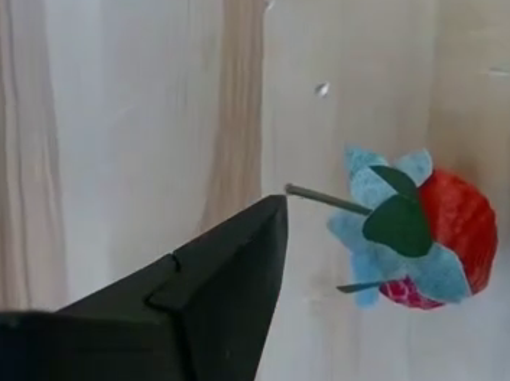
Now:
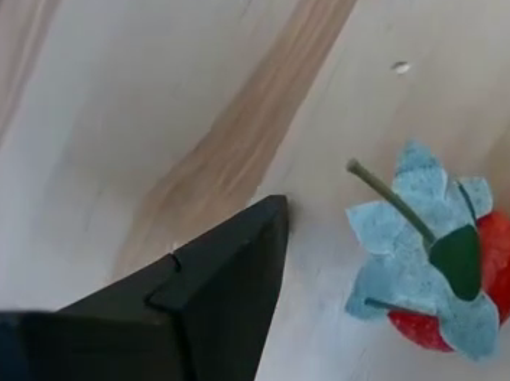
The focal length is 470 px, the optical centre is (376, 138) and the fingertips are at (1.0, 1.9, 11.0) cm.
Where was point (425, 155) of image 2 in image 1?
[363, 152]
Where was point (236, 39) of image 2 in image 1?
[190, 128]
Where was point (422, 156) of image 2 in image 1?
[362, 154]
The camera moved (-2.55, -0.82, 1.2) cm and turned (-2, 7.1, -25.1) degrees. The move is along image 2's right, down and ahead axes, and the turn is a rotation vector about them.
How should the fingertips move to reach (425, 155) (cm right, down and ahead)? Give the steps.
Same point in image 1: (363, 152)
Lens distortion: small
With the camera's turn undone = (363, 152) rotated by (2, -7.1, 25.1) degrees = (305, 117)
Parallax in x = 305 − 425 = -120 px
Pixels from centre = 305 − 376 = -71 px
Depth = (focal length × move right − pixels from centre × move ahead) / parallax = (470 × (-2.55) − (-71) × 1.2) / (-120) = (-1198.5 − (-85.2)) / (-120) = -1113.3 / (-120) = 9.3 cm
Right of the camera = (x − centre x) × depth / focal length = (425 − 376) × 9.3 / 470 = 1.0 cm
Down from the camera = (y − centre y) × depth / focal length = (155 − 138) × 9.3 / 470 = 0.3 cm
From the fingertips = (right, down, depth) − fingertips = (1.0, 0.3, 9.3) − (1.0, 1.9, 11.0) = (0.0, -1.6, -1.7) cm
Is that point where the fingertips would close? no
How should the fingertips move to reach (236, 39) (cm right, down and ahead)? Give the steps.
Same point in image 1: (190, 128)
Lens distortion: small
With the camera's turn undone = (190, 128) rotated by (2, -7.1, 25.1) degrees = (147, 15)
Parallax in x = 147 − 236 = -89 px
Pixels from centre = 147 − 376 = -229 px
Depth = (focal length × move right − pixels from centre × move ahead) / parallax = (470 × (-2.55) − (-229) × 1.2) / (-89) = (-1198.5 − (-274.8)) / (-89) = -923.7 / (-89) = 10.4 cm
Right of the camera = (x − centre x) × depth / focal length = (236 − 376) × 10.4 / 470 = -3.1 cm
Down from the camera = (y − centre y) × depth / focal length = (39 − 138) × 10.4 / 470 = -2.2 cm
From the fingertips = (right, down, depth) − fingertips = (-3.1, -2.2, 10.4) − (1.0, 1.9, 11.0) = (-4.1, -4.1, -0.6) cm
Is that point where the fingertips would close? no
